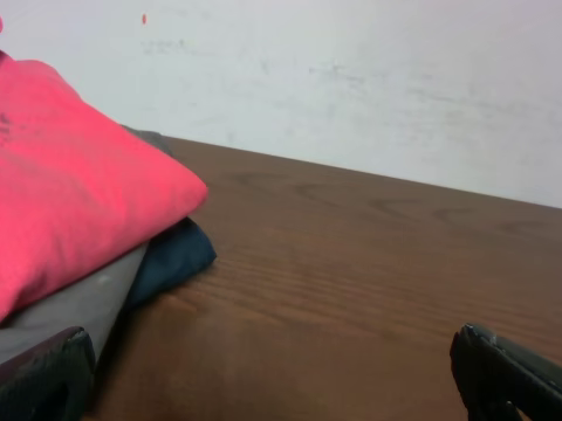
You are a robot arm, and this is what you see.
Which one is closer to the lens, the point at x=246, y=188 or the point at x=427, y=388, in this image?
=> the point at x=427, y=388
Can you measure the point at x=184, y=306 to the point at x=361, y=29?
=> 428 millimeters
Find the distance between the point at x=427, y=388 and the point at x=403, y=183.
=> 378 millimeters
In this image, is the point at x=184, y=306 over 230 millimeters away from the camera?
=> yes
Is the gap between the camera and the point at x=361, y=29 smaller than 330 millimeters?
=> no
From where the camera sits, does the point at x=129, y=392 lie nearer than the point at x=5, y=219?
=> no
